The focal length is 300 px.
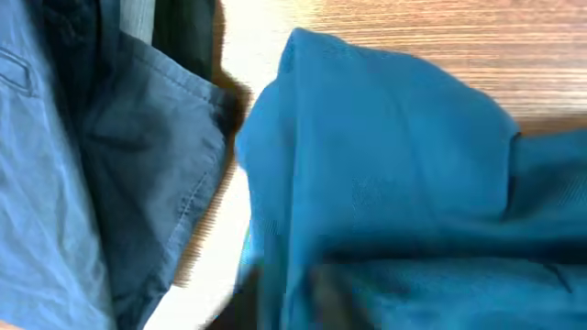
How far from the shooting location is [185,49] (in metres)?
0.195

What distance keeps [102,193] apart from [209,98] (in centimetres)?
8.8

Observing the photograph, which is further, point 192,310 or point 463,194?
point 192,310

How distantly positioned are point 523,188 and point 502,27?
9.7cm

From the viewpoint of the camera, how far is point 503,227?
6.90 inches

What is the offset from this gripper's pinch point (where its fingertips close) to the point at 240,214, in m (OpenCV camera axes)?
(-0.039, 0.003, 0.126)

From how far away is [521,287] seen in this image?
0.161 metres

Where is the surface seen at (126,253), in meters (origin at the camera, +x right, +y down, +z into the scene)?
(-0.109, 0.057, 0.192)

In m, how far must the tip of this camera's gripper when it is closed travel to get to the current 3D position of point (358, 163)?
0.104

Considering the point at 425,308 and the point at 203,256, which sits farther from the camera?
the point at 203,256

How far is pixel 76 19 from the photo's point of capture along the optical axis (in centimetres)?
14.6

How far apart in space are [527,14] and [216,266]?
0.869 ft

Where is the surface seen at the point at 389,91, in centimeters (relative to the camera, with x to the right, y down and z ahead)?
(5.9, -4.6, 18.5)

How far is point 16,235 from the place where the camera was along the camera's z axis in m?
0.167

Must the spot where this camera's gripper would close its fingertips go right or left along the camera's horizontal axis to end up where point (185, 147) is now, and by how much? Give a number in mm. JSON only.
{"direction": "left", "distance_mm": 68}

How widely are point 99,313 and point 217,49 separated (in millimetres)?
184

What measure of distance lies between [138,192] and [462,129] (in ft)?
0.671

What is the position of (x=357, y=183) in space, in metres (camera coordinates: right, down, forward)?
(0.039, 0.011, 0.185)

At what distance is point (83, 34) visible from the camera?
15.0 cm

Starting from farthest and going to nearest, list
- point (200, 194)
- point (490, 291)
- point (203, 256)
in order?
point (203, 256)
point (200, 194)
point (490, 291)

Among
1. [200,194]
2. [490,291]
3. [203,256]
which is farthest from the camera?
[203,256]

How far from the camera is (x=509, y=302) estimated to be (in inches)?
6.42

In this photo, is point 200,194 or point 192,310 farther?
point 192,310

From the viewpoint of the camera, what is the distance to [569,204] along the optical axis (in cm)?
16.0

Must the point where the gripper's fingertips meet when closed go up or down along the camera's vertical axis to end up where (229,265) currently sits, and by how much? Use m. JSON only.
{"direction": "down", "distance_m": 0.043}

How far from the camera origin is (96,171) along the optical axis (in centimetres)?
17.8

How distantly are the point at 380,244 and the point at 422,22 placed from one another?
140mm
